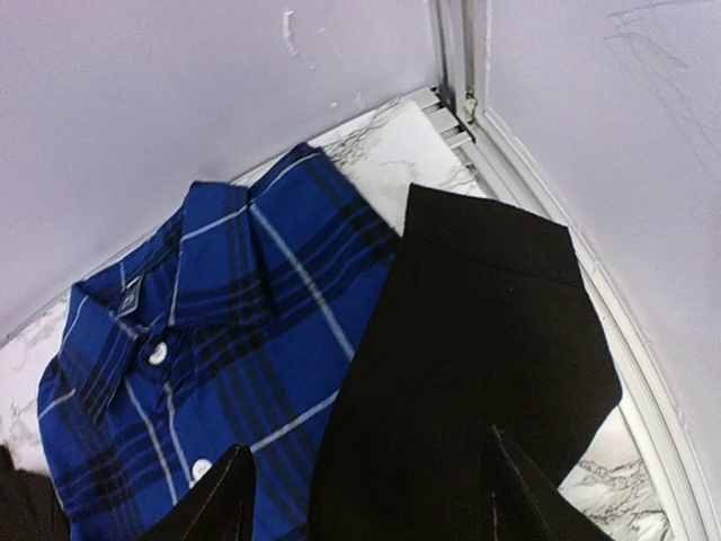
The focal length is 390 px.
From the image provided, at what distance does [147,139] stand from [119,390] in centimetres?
16.5

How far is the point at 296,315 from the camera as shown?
19.3 cm

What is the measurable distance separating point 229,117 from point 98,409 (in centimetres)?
20.8

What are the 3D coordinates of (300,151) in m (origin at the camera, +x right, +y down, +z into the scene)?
(-0.032, -0.073, 0.235)

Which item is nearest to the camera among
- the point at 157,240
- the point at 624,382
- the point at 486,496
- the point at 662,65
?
the point at 486,496

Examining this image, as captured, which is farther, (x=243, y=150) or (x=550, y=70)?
(x=243, y=150)

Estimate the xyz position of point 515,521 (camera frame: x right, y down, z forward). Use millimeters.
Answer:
(33, 50, 61)

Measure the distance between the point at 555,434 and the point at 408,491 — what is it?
0.249ft

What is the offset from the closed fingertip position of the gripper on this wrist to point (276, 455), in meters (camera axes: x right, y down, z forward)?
(-0.035, 0.034, 0.068)

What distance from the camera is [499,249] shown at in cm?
19.8

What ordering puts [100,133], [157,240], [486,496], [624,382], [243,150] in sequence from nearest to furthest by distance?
[486,496] < [624,382] < [100,133] < [157,240] < [243,150]

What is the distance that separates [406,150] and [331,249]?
0.104 metres

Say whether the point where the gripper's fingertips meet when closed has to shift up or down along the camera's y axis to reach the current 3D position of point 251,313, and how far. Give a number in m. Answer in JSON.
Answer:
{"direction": "up", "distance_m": 0.028}

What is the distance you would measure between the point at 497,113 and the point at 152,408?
0.323 metres

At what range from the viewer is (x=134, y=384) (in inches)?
7.70

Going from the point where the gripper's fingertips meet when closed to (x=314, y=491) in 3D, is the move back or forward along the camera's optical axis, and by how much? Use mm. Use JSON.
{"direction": "forward", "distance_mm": 60}

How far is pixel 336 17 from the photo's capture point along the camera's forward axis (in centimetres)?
21.5

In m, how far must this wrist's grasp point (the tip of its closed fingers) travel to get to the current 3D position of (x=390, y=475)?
0.072

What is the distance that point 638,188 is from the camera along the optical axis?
0.543 feet

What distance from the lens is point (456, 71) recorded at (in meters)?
0.269

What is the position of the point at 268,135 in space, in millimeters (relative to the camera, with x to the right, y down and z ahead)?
(-63, -100, 279)

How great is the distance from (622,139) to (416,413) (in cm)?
17.2

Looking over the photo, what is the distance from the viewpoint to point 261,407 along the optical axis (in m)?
0.174

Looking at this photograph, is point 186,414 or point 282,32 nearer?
point 186,414

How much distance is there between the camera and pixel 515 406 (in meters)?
0.162

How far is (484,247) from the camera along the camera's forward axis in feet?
0.649

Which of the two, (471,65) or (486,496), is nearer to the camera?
(486,496)
